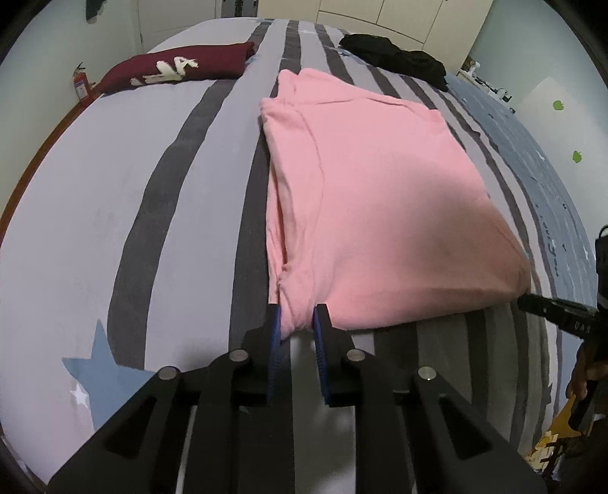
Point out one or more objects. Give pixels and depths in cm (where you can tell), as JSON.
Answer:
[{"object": "folded pink garment", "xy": [380, 213], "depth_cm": 17.6}, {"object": "black garment", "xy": [395, 60], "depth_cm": 41.7}, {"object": "red fire extinguisher", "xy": [81, 85]}, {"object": "folded maroon garment", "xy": [178, 68], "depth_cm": 26.0}, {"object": "striped bed cover", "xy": [114, 190], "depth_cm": 17.4}]

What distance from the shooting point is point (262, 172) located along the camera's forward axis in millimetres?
201

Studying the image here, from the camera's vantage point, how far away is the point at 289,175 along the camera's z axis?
0.17m

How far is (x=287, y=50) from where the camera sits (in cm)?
38.9

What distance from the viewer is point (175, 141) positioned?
0.21m

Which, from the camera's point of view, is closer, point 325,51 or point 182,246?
point 182,246

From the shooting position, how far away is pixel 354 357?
3.05 inches

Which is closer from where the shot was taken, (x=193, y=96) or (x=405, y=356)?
(x=405, y=356)

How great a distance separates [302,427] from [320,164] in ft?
0.65

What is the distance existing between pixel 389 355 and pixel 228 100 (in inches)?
13.02

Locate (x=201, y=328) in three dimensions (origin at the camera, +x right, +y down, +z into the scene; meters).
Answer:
(-0.063, 0.052, 0.138)

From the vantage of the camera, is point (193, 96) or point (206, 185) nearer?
point (206, 185)

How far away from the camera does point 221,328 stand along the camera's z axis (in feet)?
0.46

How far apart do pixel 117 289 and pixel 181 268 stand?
5.9cm

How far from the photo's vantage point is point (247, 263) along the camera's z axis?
6.38 inches

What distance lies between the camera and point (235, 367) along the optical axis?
0.07 meters

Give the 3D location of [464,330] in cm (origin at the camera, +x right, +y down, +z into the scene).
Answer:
(14.9, 7.4, 16.2)

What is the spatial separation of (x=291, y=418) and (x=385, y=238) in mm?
142
